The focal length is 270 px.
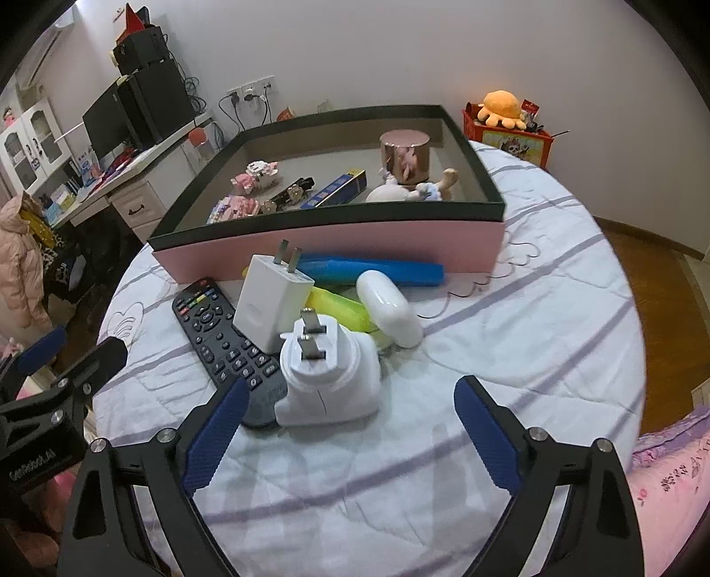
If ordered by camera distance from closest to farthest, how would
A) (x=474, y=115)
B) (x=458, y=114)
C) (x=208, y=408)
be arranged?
(x=208, y=408), (x=474, y=115), (x=458, y=114)

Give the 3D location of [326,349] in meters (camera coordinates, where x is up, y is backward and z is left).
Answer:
(-0.019, -0.114, 0.010)

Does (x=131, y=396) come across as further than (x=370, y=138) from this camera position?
No

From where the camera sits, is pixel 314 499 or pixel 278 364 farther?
pixel 278 364

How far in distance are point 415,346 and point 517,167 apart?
0.867 ft

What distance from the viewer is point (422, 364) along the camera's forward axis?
152mm

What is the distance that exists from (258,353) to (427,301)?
11.5cm

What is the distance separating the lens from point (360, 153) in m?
0.313

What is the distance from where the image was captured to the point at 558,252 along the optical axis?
179 mm

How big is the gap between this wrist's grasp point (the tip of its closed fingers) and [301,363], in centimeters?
3.0

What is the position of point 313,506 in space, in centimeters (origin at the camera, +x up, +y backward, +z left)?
(-10.5, -11.4, 1.9)

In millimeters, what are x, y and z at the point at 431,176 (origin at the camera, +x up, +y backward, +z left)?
(135, -258, -86)

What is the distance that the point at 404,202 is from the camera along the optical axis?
0.490 feet

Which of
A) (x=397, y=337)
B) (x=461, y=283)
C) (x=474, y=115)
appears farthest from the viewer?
(x=474, y=115)

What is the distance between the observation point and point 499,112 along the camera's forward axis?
691mm

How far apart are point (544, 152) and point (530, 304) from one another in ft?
3.277

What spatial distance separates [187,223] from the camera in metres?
0.239

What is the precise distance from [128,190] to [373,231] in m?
1.132

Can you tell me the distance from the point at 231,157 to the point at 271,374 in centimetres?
30.4

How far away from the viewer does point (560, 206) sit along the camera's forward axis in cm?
20.9

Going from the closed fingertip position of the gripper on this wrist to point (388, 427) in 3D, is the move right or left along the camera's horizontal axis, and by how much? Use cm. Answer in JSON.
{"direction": "right", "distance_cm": 2.0}

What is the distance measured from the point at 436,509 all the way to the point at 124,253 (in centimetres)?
209.1

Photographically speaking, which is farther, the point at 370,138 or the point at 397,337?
the point at 370,138

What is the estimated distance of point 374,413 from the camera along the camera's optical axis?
140 millimetres

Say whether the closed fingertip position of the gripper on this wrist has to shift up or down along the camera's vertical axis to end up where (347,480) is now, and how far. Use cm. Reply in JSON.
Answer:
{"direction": "down", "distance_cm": 5.4}

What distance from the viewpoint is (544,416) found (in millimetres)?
117

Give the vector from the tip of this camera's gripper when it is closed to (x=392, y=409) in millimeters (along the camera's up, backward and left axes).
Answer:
(-20, -11, -22)
